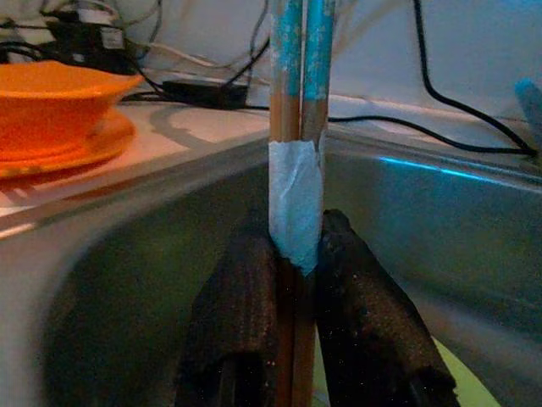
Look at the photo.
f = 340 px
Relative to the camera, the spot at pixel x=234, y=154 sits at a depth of 33.1 centimeters.
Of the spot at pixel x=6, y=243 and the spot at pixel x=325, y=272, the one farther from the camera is the spot at pixel x=6, y=243.
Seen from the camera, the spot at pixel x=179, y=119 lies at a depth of 44.6 centimeters.
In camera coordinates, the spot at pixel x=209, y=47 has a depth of 55.6 centimeters.
